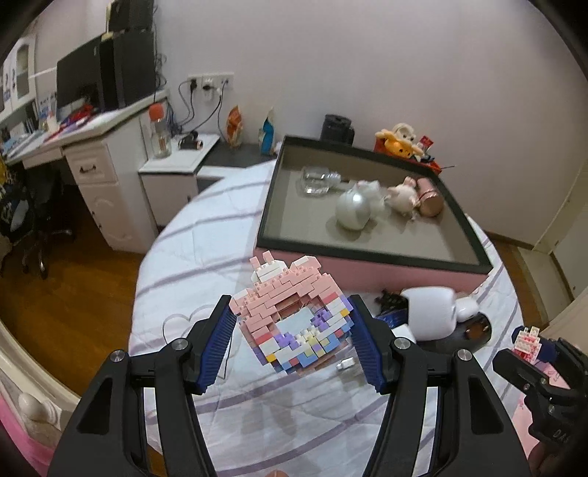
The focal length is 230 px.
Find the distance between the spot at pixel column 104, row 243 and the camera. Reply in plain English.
Close to 105.9 cm.
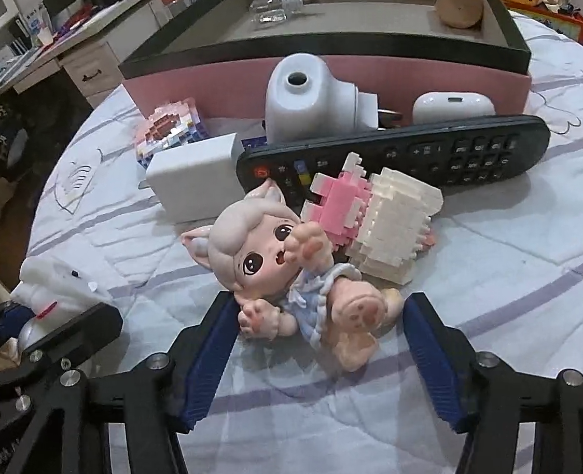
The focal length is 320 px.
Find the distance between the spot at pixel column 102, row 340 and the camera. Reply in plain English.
Close to 12.5 cm.
